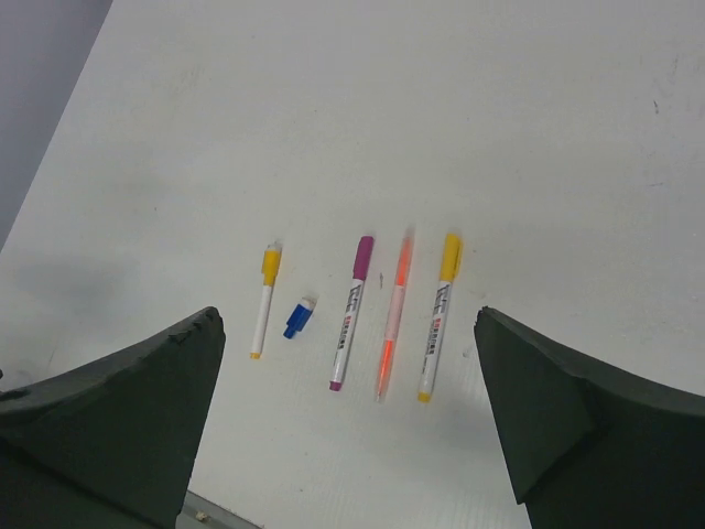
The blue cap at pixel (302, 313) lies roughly 0.254 meters from the fingertips.
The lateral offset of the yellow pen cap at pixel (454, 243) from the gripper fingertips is 0.086 meters right.
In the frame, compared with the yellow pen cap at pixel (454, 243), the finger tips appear lower.
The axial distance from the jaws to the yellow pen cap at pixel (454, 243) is 0.167 meters.
